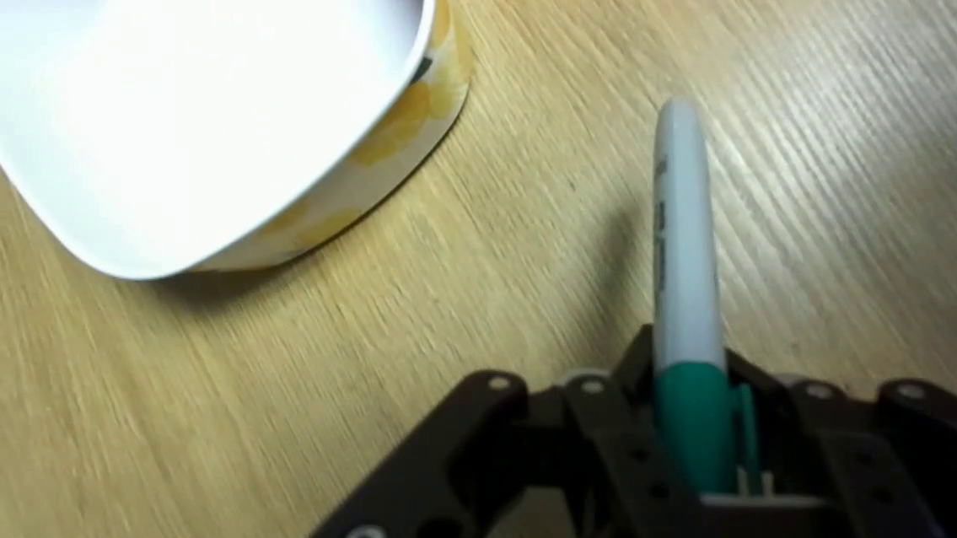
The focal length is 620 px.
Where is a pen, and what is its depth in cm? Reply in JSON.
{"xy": [695, 403], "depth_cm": 13.0}
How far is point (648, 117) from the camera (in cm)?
24.5
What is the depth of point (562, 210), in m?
0.25
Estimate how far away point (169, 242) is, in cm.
27.2
